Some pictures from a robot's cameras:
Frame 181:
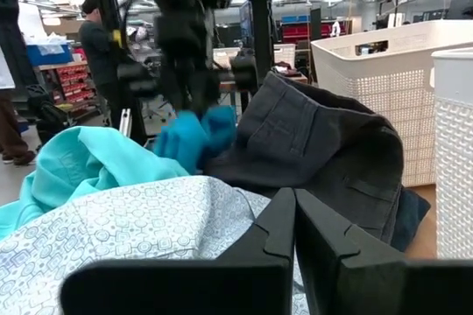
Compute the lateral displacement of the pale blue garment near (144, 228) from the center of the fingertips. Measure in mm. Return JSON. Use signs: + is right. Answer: {"right_mm": -88}
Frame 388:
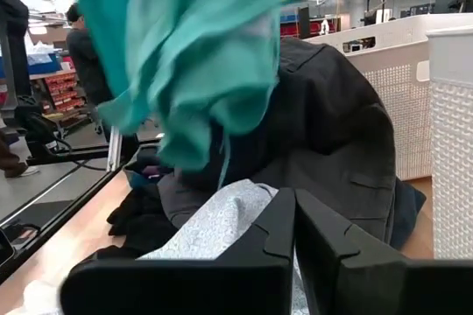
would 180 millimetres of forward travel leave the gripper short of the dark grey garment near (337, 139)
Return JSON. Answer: {"answer": true}
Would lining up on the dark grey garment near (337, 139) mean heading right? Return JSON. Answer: {"answer": true}
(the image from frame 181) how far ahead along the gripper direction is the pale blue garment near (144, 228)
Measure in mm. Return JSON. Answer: {"answer_mm": 56}
